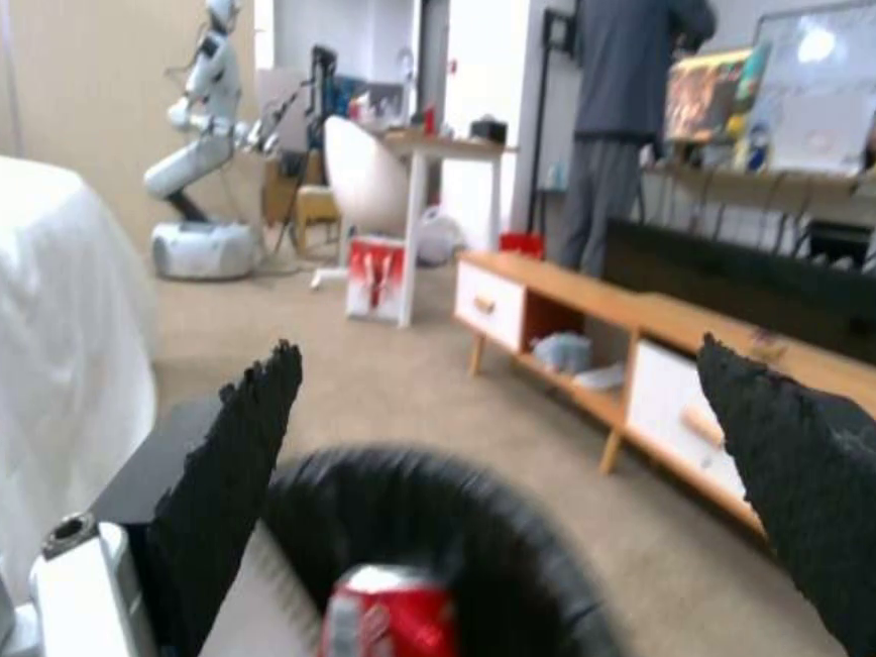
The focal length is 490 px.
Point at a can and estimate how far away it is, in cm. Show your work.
Pixel: (387, 636)
Edges: (324, 622), (454, 626)
Span in the image = √((454 - 324)² + (626 - 622)²) = 130 px
Physical span ≈ 6.1 cm
Distance from the camera = focal length · physical span / span in the image = 490 · 6.1 / 130 = 23.0 cm
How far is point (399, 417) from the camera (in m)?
1.661
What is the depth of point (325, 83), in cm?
410.6
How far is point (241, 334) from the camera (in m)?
2.218
